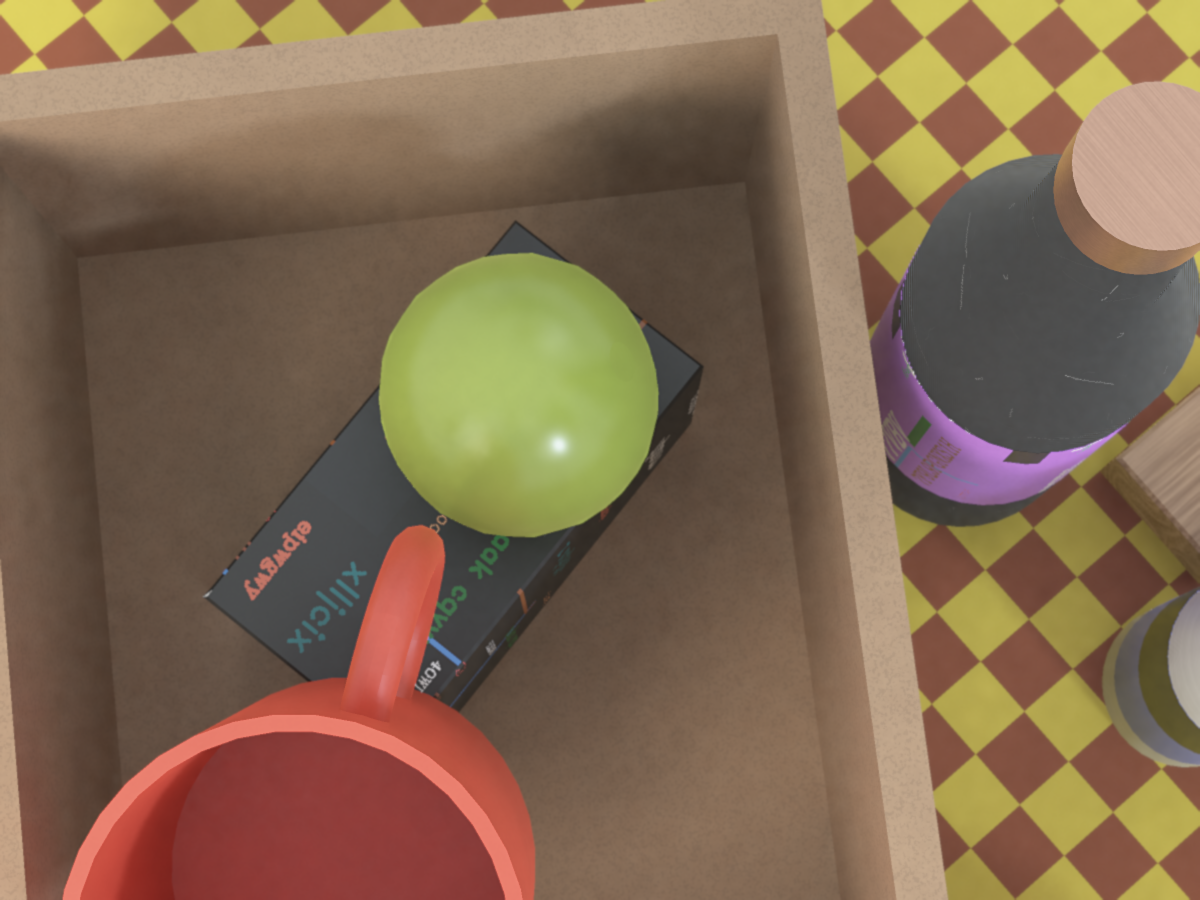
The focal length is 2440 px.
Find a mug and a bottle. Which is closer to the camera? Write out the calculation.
Mug: at (327, 786), depth ≈ 54.9 cm
Bottle: at (1043, 311), depth ≈ 47.0 cm
Depths: 47.0 < 54.9
Answer: bottle
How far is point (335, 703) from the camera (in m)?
0.47
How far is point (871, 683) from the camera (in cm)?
51.4
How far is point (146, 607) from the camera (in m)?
0.63
